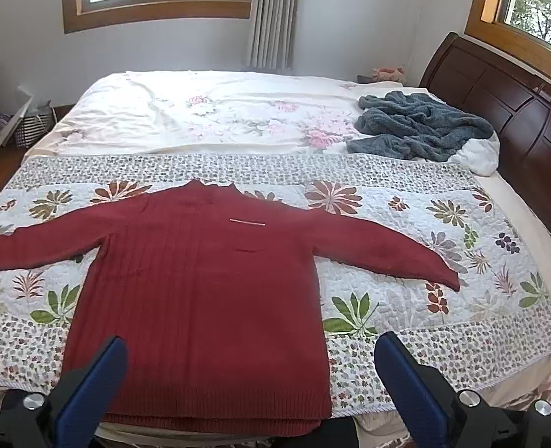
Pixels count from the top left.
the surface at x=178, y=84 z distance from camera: 1.349 meters
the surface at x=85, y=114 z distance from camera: 1.081 meters
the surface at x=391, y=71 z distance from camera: 1.872 meters
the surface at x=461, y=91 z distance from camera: 1.326 meters
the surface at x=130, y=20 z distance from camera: 1.598 meters
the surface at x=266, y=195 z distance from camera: 0.811 meters
